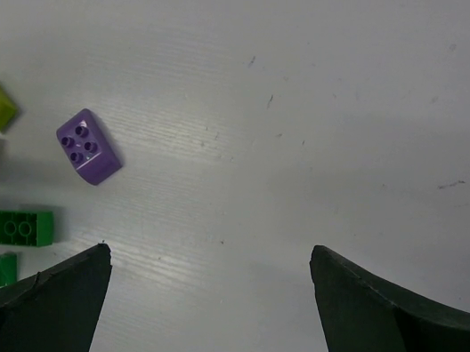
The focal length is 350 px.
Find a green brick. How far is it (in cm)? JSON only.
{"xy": [17, 228], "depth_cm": 31.5}
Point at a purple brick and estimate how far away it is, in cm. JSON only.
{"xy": [93, 157], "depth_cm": 29.9}
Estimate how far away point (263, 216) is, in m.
0.289
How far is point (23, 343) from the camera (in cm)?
8.5
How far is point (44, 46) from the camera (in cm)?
32.6
